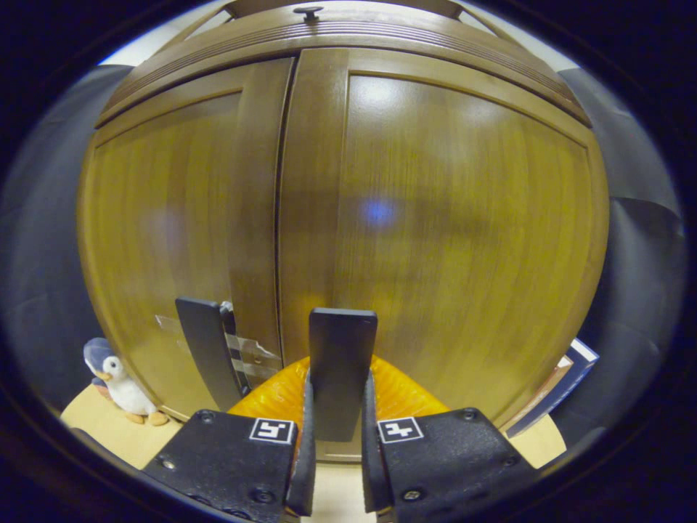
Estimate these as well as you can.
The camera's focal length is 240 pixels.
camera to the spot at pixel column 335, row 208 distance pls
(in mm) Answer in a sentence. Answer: Along the camera's viewing axis, the spot at pixel column 335, row 208 is 119 millimeters out.
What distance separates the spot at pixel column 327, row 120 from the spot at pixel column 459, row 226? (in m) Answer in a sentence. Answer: Measured point to point, the spot at pixel column 327, row 120 and the spot at pixel column 459, row 226 are 0.098 meters apart.
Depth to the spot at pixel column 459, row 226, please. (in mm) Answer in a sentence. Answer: Along the camera's viewing axis, the spot at pixel column 459, row 226 is 120 millimeters out.
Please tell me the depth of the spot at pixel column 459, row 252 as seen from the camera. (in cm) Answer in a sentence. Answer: The camera is separated from the spot at pixel column 459, row 252 by 12.4 centimeters.
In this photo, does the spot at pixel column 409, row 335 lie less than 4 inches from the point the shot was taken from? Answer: No
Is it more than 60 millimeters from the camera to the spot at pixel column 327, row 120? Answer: Yes
